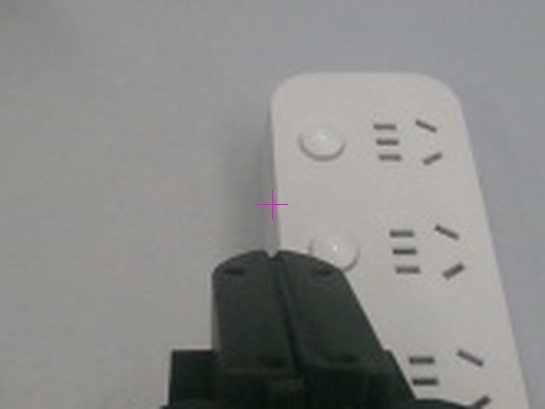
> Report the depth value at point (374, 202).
9.3 in.
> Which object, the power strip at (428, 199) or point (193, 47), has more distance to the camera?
Point (193, 47).
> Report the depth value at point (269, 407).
3.0 in.
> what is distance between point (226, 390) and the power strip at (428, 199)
6.8 in.
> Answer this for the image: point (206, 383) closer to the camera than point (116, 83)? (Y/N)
Y.
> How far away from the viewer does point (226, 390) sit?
3.1 in.
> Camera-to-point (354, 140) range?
9.9 in.
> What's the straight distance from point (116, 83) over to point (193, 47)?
1.5 in.
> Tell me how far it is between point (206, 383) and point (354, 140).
6.9 in.
